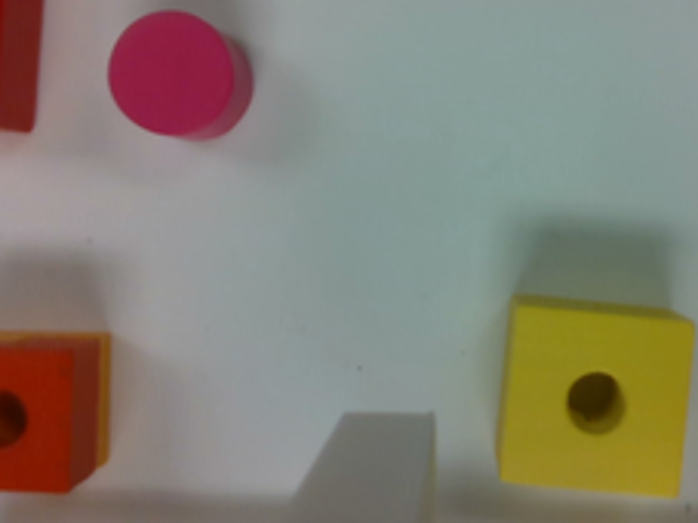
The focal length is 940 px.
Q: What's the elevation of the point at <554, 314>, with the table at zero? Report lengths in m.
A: 0.031 m.
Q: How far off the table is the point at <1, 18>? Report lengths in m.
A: 0.017 m.
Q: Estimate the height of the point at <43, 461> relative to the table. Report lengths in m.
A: 0.029 m.
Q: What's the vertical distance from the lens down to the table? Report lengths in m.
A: 0.275 m.
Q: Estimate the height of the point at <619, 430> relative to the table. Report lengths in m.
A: 0.031 m.
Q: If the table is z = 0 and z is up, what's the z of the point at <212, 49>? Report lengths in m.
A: 0.024 m.
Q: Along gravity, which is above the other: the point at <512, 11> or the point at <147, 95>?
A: The point at <147, 95>.
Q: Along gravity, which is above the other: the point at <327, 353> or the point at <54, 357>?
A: The point at <54, 357>.
